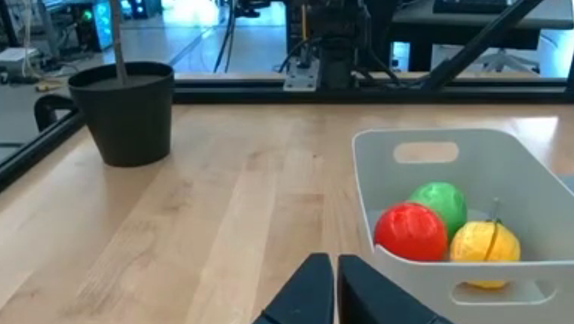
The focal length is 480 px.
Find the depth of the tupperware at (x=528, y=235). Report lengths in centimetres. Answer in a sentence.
In this image, the depth of the tupperware at (x=528, y=235) is roughly 37 cm.
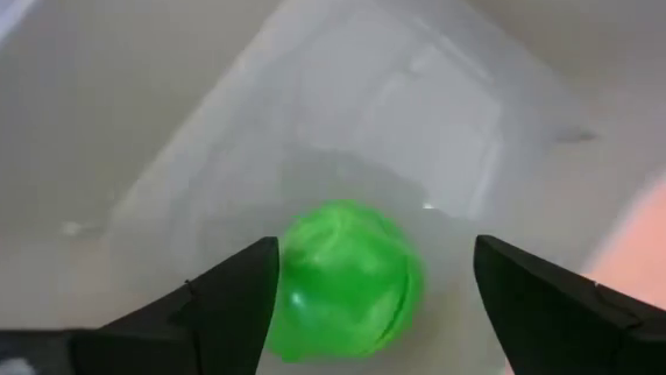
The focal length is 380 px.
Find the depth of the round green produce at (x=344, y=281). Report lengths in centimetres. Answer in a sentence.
In this image, the depth of the round green produce at (x=344, y=281) is roughly 11 cm.
